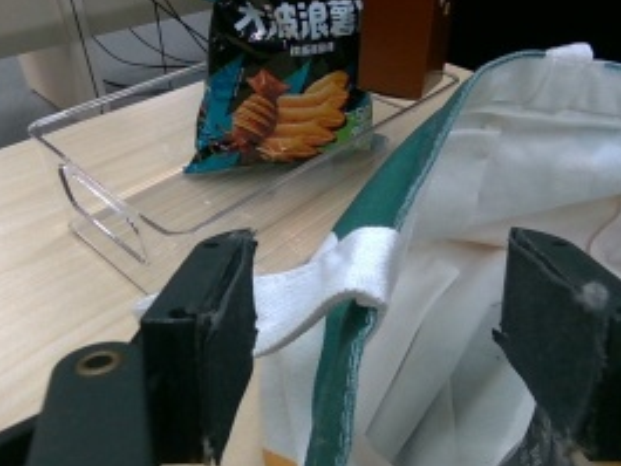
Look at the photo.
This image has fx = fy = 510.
| closer one (point (488, 371), point (101, 90)) | Point (488, 371). |
| closer one (point (479, 319), point (535, 258)) | Point (535, 258). |
| closer one (point (350, 78), point (57, 22)) | Point (350, 78). |
